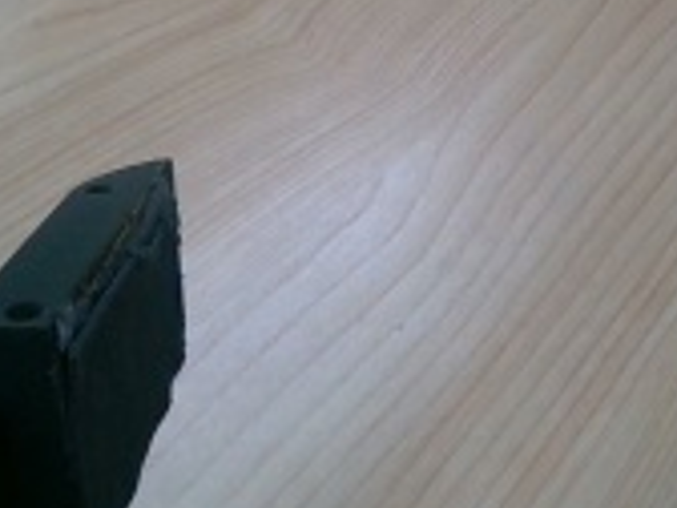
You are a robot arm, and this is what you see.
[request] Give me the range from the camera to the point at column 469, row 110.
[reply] about 24.0 cm
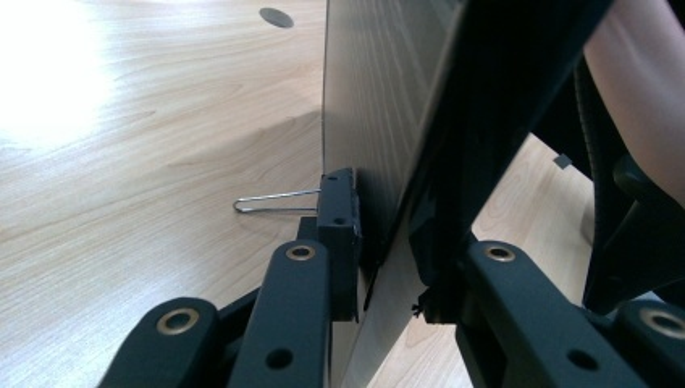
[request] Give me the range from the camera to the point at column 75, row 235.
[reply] about 21.6 cm
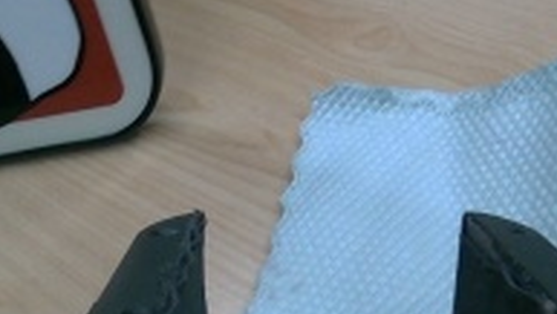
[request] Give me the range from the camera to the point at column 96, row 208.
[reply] about 20.6 cm
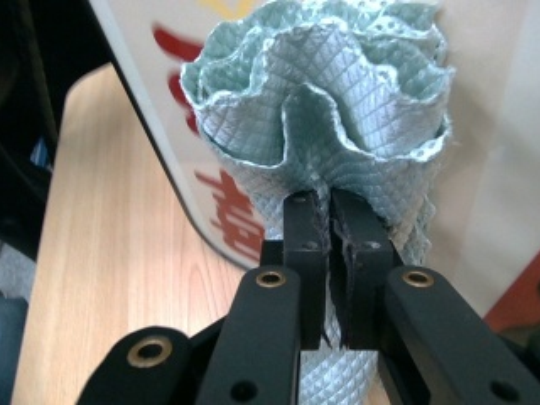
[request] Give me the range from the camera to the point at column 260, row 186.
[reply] about 9.7 cm
